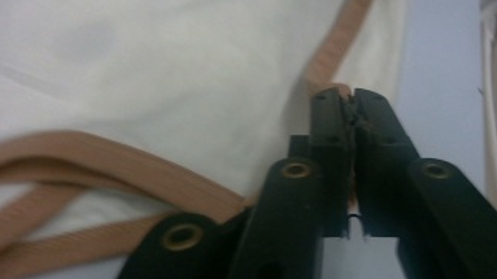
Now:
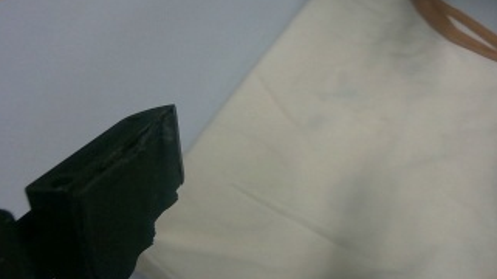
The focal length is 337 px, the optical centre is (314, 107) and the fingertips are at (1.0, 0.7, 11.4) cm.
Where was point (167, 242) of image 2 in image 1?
out of view
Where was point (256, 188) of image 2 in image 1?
out of view
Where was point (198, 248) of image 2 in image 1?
out of view
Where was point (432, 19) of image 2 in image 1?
out of view
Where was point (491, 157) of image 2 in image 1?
out of view
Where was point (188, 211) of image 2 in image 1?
out of view
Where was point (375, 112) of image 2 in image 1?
out of view
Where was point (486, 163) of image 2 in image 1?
[281, 3]
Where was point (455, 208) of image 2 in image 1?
[227, 51]
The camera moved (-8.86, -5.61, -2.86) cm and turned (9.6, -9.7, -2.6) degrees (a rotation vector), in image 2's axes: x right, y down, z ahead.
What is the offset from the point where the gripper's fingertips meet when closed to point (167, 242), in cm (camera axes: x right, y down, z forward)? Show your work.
Same point in image 1: out of view, so can't triangulate
Depth ≈ 16.7 cm
Right of the camera = (x − centre x) × depth ÷ focal length = (167 − 314) × 16.7 ÷ 337 = -7.3 cm
Down from the camera = (y − centre y) × depth ÷ focal length = (242 − 107) × 16.7 ÷ 337 = 6.7 cm
From the fingertips = (right, down, depth) − fingertips = (-7.3, 6.7, 16.7) − (1.0, 0.7, 11.4) = (-8.3, 6.0, 5.3) cm
Between the fingers? no
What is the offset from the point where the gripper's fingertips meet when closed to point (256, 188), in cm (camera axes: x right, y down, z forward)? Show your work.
Same point in image 1: out of view, so can't triangulate
Depth ≈ 18.6 cm
Right of the camera = (x − centre x) × depth ÷ focal length = (256 − 314) × 18.6 ÷ 337 = -3.2 cm
Down from the camera = (y − centre y) × depth ÷ focal length = (188 − 107) × 18.6 ÷ 337 = 4.5 cm
From the fingertips = (right, down, depth) − fingertips = (-3.2, 4.5, 18.6) − (1.0, 0.7, 11.4) = (-4.2, 3.8, 7.2) cm
Between the fingers? no
